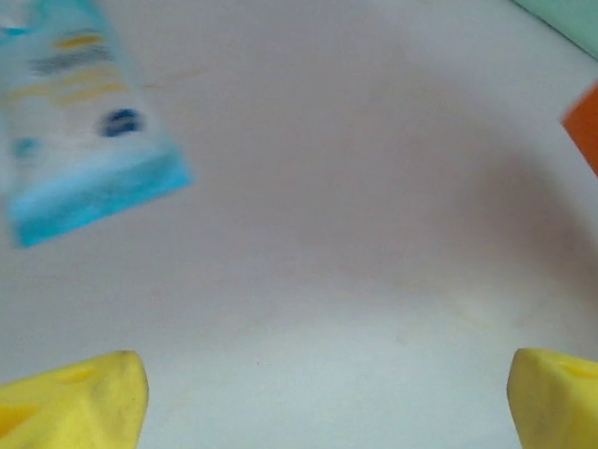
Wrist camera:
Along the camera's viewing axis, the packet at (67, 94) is 25.8 cm out.
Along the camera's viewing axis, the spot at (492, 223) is 28.8 cm out.
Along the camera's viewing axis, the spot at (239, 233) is 25.9 cm out.
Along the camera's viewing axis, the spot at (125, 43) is 28.9 cm out.
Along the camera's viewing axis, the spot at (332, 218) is 27.1 cm out.
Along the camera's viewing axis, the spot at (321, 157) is 28.4 cm out.
